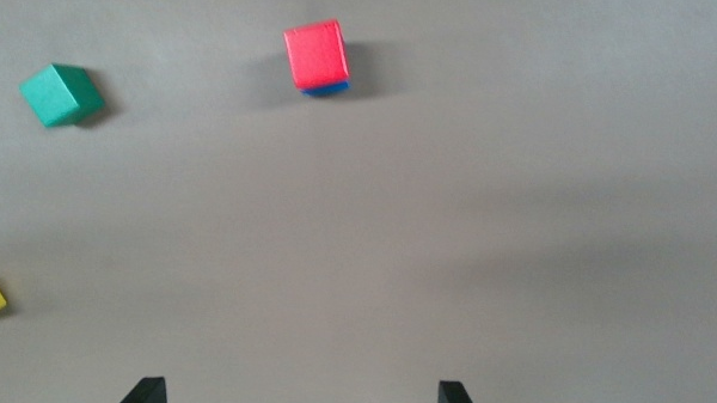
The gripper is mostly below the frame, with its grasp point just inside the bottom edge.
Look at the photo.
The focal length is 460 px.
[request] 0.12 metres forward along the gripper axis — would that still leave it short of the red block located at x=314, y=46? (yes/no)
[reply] Yes.
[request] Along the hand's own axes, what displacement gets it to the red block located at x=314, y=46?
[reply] Left by 0.007 metres, up by 0.189 metres and forward by 0.272 metres.
